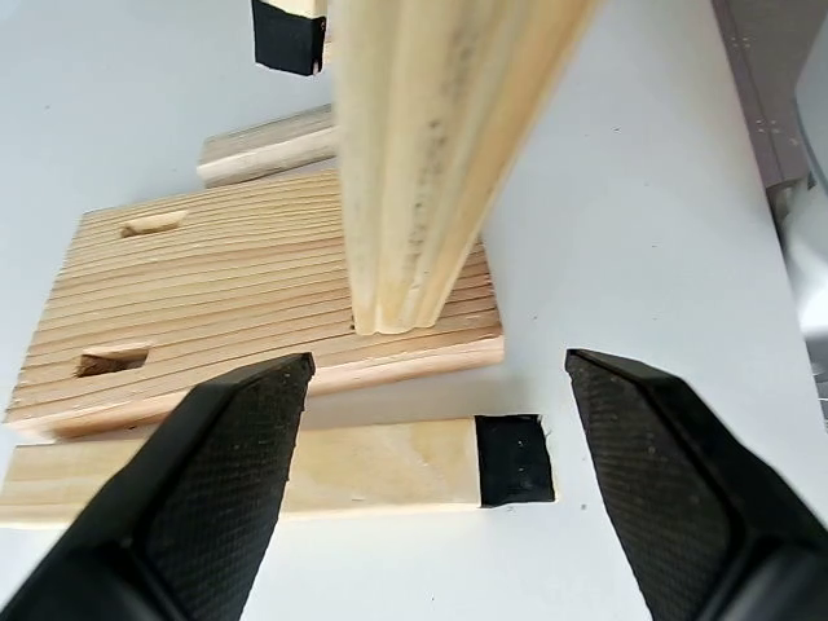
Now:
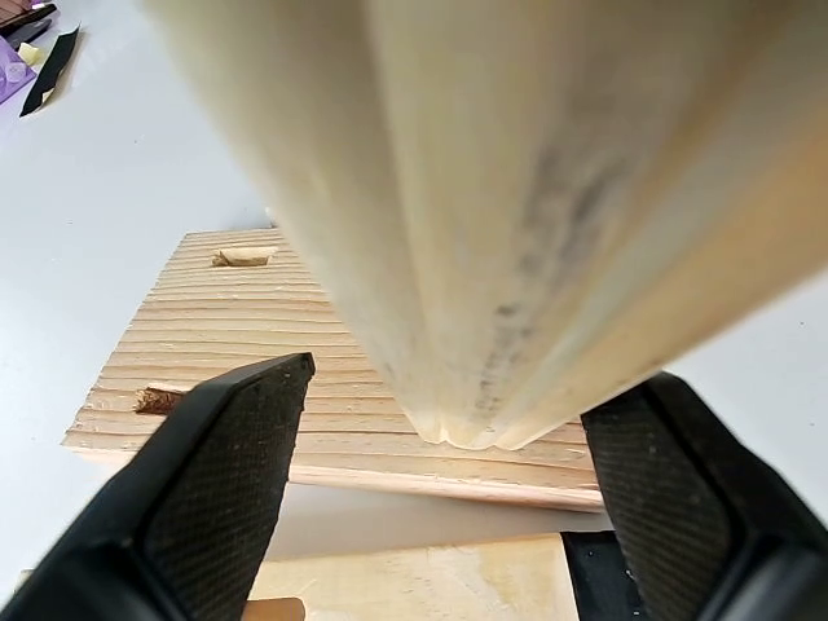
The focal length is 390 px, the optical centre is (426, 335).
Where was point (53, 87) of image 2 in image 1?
out of view
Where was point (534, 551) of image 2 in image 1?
[452, 427]
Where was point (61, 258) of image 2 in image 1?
out of view
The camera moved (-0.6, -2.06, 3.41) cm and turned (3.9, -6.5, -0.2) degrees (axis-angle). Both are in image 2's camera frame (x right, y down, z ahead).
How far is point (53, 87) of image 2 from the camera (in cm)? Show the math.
Same point in image 1: out of view, so can't triangulate
Estimated depth ≈ 50.1 cm
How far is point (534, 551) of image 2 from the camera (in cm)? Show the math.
Same point in image 1: (452, 427)
Lens distortion: small
Without the rotation = (452, 427) rotated by (-3.9, 6.5, 0.2) degrees = (498, 457)
Parallax in y = 457 − 551 = -94 px
Pixels from centre = 457 − 335 = 122 px
Depth = (focal length × move down − pixels from centre × move ahead) / parallax = (390 × (-2.06) − 122 × 3.41) / (-94) = (-803.4 − 416.02) / (-94) = -1219.42 / (-94) = 13.0 cm
